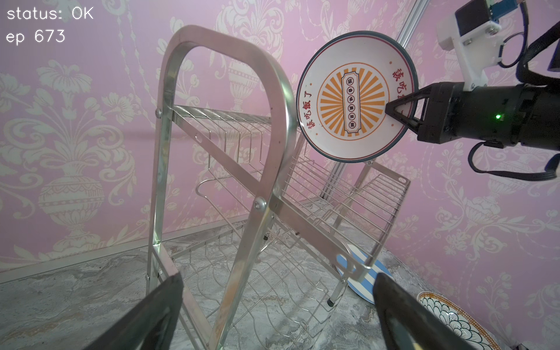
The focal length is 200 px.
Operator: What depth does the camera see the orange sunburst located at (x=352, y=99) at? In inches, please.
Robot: About 13.8 inches.
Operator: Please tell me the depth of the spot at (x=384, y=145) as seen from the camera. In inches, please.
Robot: About 12.9 inches.
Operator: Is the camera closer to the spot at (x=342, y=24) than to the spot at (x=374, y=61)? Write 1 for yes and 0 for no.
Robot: 0
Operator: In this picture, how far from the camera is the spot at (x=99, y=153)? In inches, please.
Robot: About 13.4 inches.
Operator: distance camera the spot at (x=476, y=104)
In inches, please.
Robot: About 8.7 inches.
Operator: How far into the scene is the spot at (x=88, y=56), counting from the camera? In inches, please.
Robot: About 10.9 inches.
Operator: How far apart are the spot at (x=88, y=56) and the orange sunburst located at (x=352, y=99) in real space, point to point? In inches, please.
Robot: About 16.1 inches.
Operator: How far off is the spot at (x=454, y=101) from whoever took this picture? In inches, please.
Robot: About 9.1 inches.
